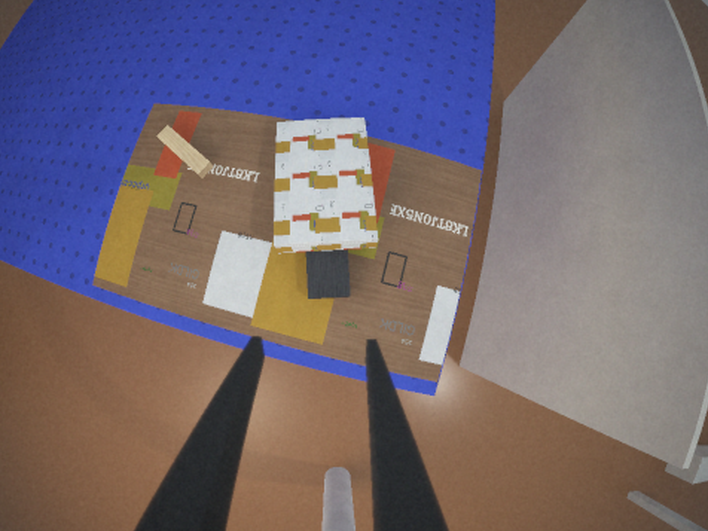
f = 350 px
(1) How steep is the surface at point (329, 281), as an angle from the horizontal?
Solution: About 0 deg.
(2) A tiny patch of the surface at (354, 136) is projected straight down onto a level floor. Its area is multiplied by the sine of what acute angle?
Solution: About 80 deg.
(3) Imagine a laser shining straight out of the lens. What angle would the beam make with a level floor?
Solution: About 83 deg.
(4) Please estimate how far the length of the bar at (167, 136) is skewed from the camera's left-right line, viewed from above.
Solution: About 42 deg.
